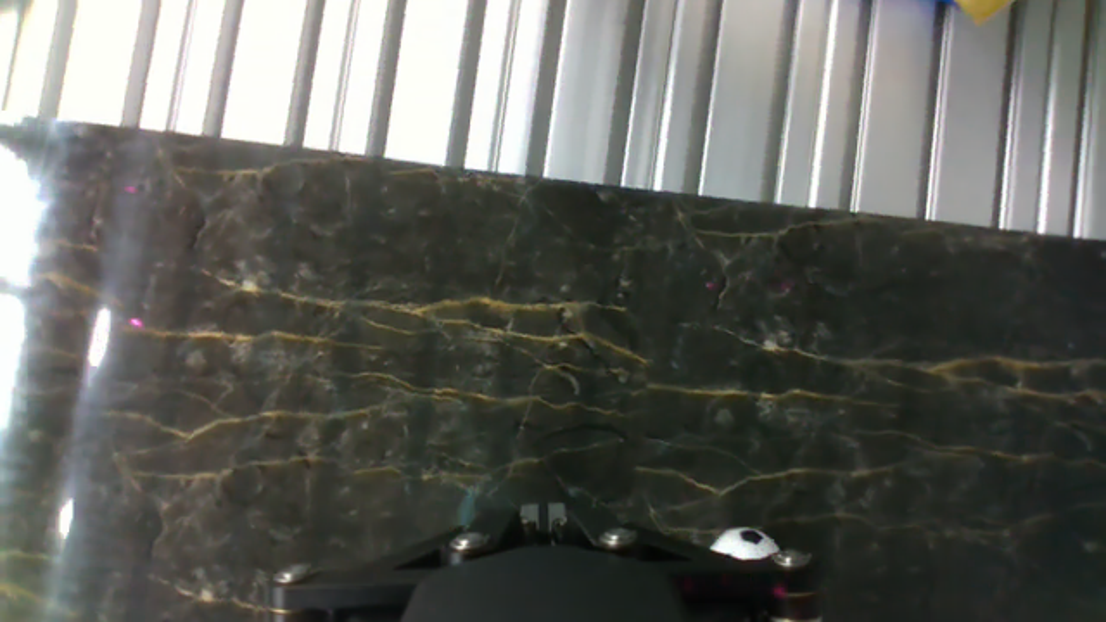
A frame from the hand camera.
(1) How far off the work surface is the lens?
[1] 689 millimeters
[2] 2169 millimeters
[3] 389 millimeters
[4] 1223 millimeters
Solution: 3
